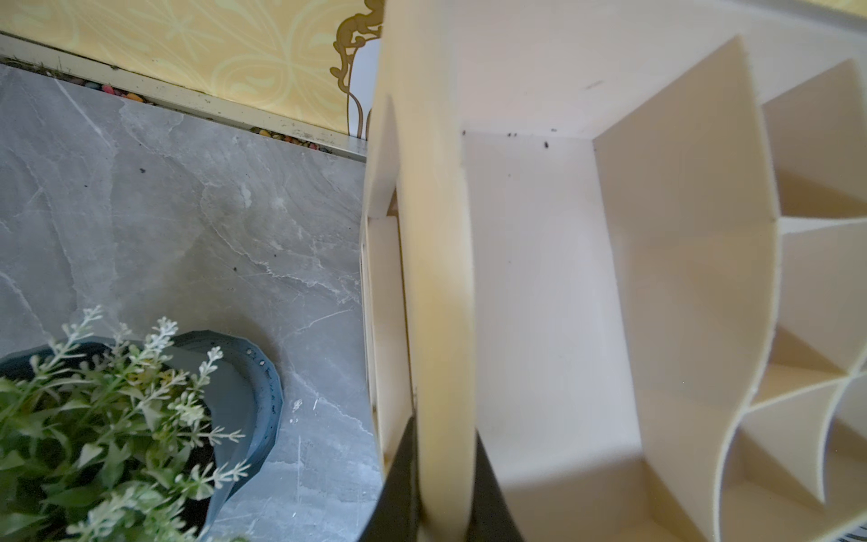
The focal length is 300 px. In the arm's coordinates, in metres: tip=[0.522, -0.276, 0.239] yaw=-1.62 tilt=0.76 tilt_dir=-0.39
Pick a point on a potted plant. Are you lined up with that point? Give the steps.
Potted plant: at (118, 422)
Spot straight below the gripper: (368, 369)
Gap right in the picture ≈ -0.125 m
Gap up in the picture ≈ -0.007 m
Picture right, in the arm's axes = (cos(yaw), sin(yaw)) = (cos(-1.62), sin(-1.62)) = (-0.049, -0.999)
Picture up, in the arm's axes = (-sin(yaw), cos(yaw)) = (0.999, -0.049)
Move = gap right * picture right + gap up * picture up = -0.125 * (-0.049, -0.999) + (-0.007) * (0.999, -0.049) = (-0.001, 0.125) m
New position = tip + move = (0.522, -0.276) + (-0.001, 0.125) = (0.521, -0.151) m
Length of the move = sqrt((-0.001)^2 + 0.125^2) = 0.125 m
Lined up (within 0.02 m)? 0.125 >= 0.02, so no
